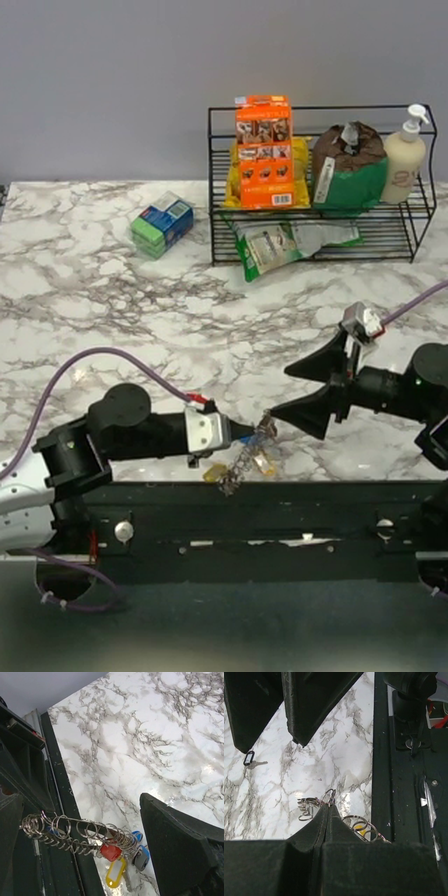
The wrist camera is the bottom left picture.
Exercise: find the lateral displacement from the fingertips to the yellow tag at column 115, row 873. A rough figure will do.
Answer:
5 cm right
